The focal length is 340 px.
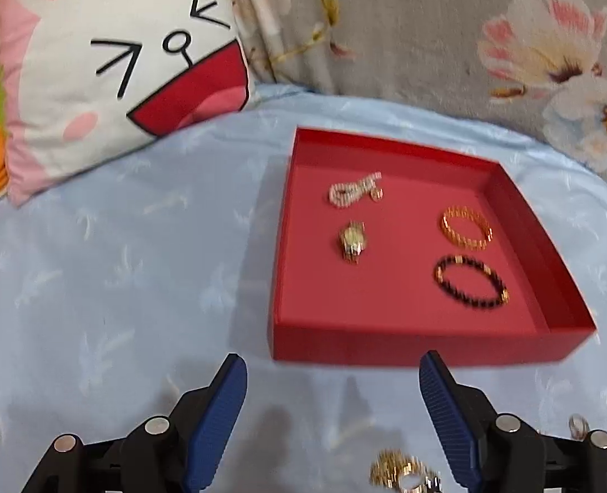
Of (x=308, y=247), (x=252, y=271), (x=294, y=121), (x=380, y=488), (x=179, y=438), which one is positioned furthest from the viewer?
(x=294, y=121)

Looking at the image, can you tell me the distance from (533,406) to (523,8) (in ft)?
1.52

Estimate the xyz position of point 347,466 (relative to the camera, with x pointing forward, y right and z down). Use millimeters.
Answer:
(161, 23, 122)

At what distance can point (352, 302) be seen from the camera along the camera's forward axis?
0.25 meters

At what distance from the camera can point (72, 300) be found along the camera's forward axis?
0.22 metres

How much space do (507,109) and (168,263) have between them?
1.657 ft

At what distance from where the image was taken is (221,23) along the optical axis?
1.231 feet

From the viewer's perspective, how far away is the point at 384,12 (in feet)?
1.26

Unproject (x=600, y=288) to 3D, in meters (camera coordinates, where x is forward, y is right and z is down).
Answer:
(0.283, 0.340, 0.043)

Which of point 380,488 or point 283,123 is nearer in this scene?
point 380,488

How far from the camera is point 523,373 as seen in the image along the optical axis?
0.21m

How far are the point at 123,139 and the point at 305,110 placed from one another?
23.6 cm

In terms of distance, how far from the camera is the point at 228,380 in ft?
0.32

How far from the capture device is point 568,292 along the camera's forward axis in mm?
221

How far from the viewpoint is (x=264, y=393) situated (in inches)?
7.49

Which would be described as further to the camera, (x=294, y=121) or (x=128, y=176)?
(x=294, y=121)

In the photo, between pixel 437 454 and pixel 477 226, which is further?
pixel 477 226

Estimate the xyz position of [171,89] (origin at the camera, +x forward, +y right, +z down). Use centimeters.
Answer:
(35.1, -15.7, -18.5)

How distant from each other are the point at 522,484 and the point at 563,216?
1.465 feet

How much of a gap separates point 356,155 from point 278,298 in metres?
0.23

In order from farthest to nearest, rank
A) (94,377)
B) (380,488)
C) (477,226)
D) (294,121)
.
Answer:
(294,121), (477,226), (94,377), (380,488)

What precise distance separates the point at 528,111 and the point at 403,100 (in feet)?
0.66

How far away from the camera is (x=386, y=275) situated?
27.0cm
